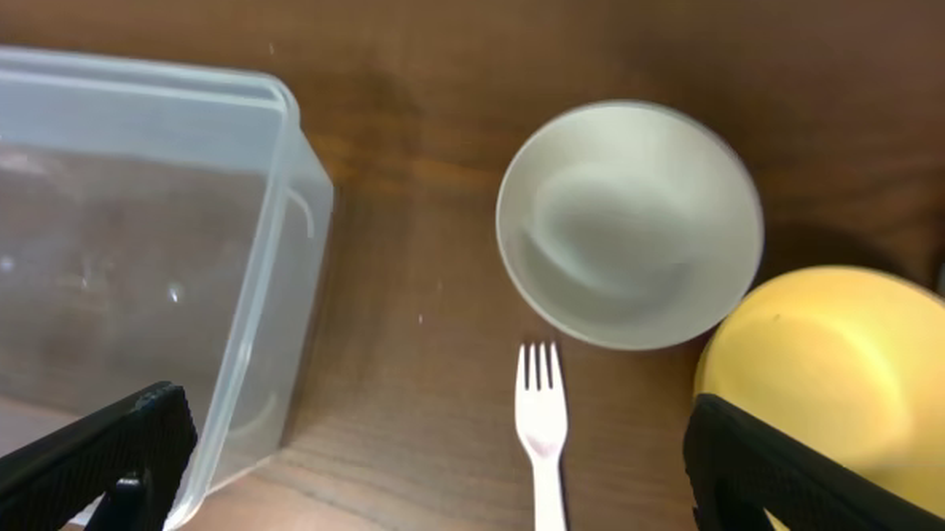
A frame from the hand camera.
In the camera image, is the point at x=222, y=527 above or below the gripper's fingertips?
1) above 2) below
2) below
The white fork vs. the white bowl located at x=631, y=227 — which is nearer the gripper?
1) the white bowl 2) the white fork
2) the white fork
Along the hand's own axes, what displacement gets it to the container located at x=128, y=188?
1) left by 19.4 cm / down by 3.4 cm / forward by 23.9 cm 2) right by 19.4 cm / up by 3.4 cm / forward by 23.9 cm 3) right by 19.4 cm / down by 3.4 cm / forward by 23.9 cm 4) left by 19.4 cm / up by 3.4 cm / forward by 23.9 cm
1) left by 19.4 cm / down by 3.4 cm / forward by 23.9 cm
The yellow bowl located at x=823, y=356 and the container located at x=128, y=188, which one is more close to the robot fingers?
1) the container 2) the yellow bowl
2) the yellow bowl
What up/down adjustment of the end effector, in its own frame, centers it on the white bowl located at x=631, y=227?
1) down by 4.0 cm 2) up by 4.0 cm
1) down by 4.0 cm
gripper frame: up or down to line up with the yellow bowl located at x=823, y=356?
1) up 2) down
2) down
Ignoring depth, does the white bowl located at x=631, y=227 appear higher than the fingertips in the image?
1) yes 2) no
1) yes
